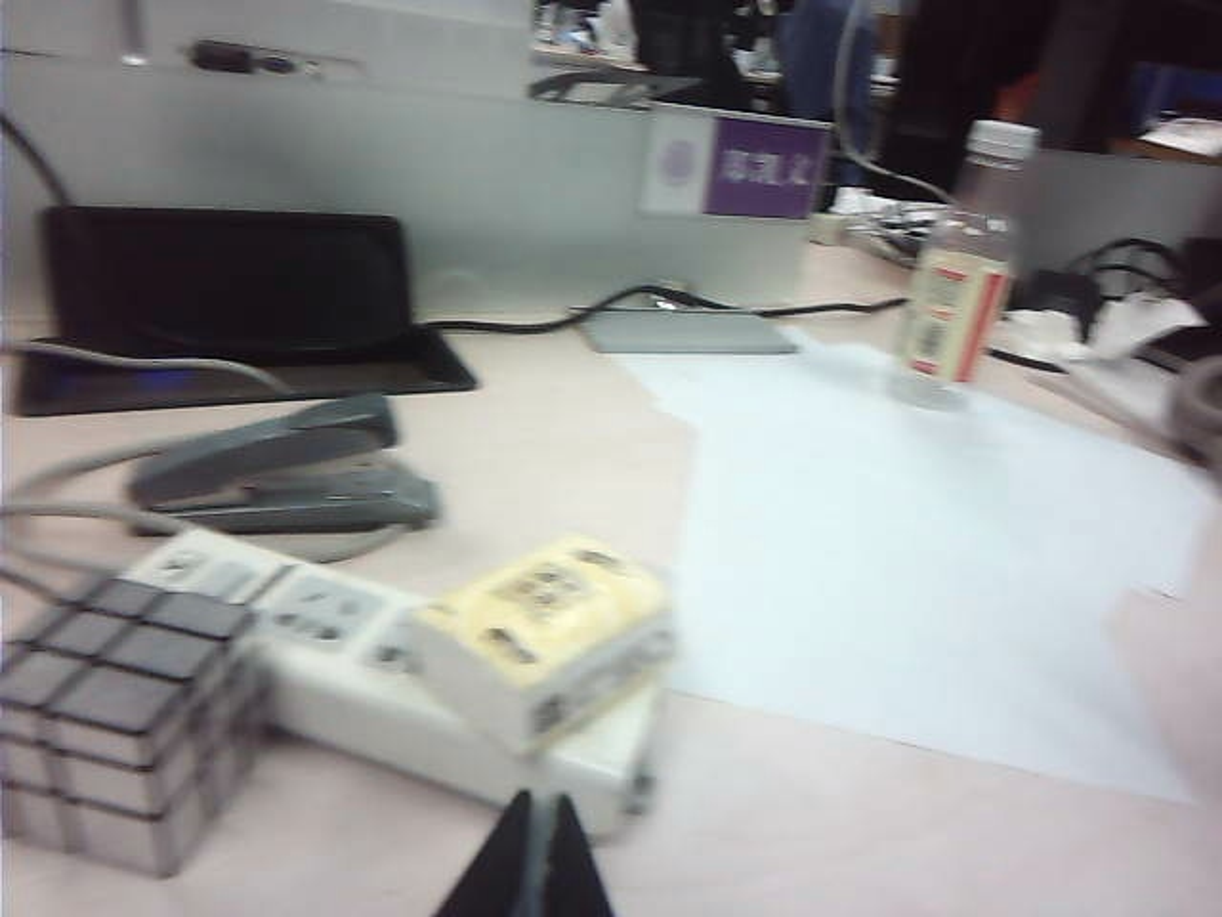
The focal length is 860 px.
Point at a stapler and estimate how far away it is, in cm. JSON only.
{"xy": [308, 469], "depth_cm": 40.2}
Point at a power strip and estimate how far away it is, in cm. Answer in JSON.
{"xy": [333, 629], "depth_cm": 30.2}
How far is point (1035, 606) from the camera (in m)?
0.438
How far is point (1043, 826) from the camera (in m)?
0.313
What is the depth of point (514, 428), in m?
0.536
